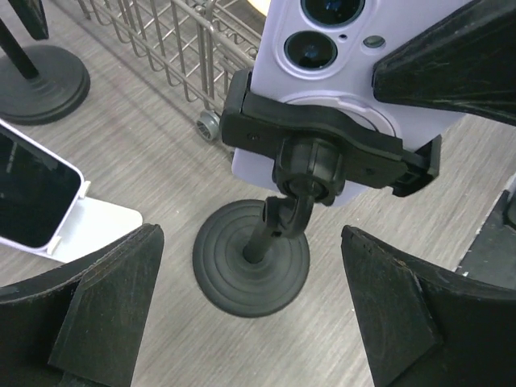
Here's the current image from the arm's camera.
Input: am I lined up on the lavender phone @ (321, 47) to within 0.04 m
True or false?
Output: false
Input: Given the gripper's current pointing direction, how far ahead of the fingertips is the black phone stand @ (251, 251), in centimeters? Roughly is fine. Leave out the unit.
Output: 6
